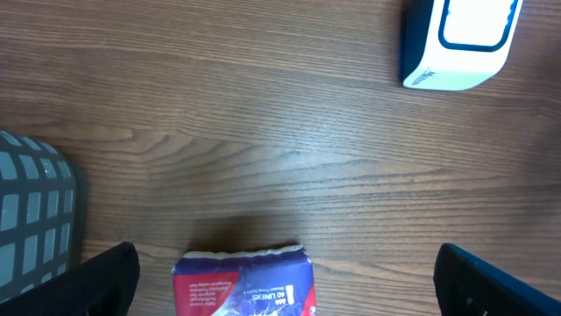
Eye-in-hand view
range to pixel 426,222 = 339 mm.
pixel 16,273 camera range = 195 mm.
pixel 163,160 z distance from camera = 317 mm.
